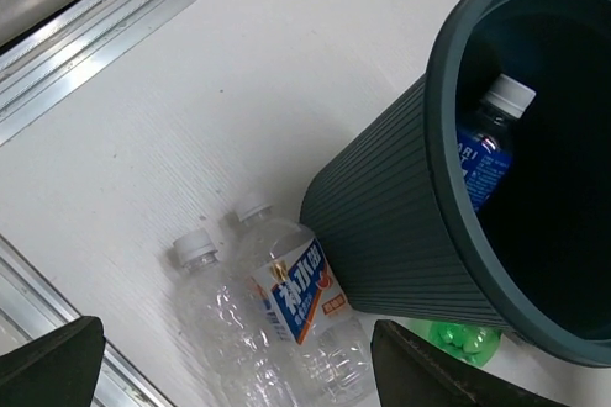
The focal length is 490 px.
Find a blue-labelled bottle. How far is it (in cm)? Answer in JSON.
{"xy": [485, 128], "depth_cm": 35.7}
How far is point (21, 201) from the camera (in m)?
0.392
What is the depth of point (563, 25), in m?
0.305
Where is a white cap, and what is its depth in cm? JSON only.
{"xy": [510, 96], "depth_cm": 34.5}
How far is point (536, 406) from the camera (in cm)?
8.0
